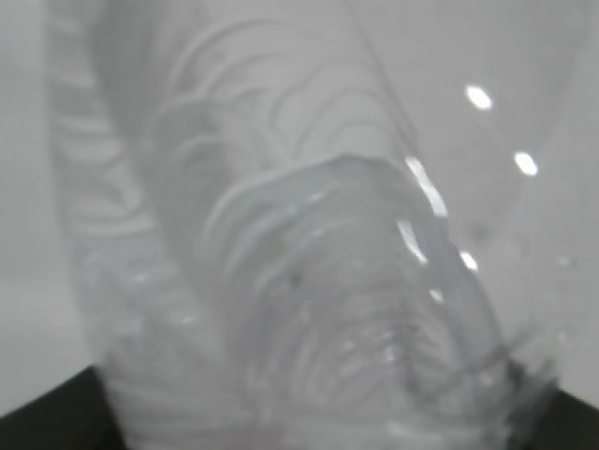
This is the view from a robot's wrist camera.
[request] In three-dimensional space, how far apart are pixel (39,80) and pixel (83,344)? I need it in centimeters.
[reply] roughly 20.5 centimeters
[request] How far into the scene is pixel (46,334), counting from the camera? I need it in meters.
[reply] roughly 0.323 meters
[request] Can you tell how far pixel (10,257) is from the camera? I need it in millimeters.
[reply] roughly 317 millimeters
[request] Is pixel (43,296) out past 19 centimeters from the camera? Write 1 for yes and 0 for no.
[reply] 1
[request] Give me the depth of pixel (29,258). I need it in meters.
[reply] roughly 0.327 meters
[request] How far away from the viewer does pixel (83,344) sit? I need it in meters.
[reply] roughly 0.344 meters
